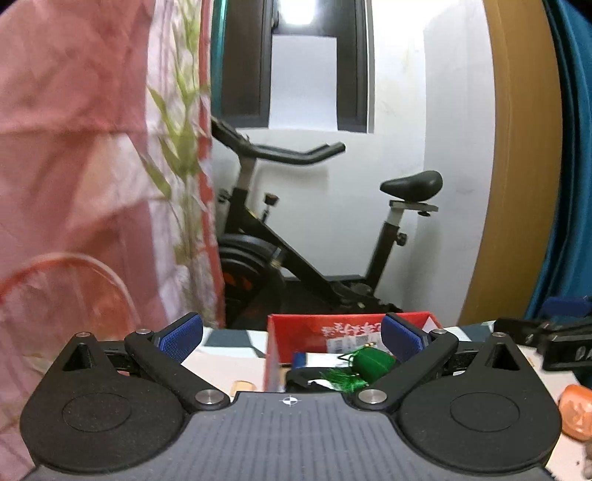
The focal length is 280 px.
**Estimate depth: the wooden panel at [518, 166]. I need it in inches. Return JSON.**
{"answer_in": 22.6}

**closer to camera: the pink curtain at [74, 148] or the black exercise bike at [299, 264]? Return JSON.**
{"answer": "pink curtain"}

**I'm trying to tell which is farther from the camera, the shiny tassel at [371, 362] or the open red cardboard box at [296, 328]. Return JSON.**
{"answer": "open red cardboard box"}

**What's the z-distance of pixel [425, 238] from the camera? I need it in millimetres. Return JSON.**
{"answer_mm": 1164}

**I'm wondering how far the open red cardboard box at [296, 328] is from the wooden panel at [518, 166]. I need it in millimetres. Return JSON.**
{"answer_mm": 761}

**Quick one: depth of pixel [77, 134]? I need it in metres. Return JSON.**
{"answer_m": 0.244}

